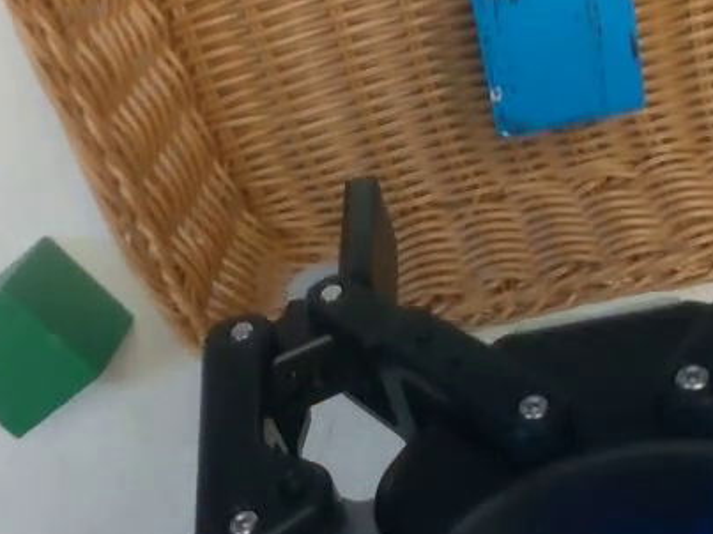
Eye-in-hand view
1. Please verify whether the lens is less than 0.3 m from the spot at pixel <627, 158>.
no
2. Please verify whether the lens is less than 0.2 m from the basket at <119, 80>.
no
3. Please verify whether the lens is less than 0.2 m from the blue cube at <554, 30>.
no
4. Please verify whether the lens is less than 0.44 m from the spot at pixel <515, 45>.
yes
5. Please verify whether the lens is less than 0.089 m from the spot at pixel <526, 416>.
no
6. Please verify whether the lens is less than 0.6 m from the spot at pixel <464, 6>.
yes
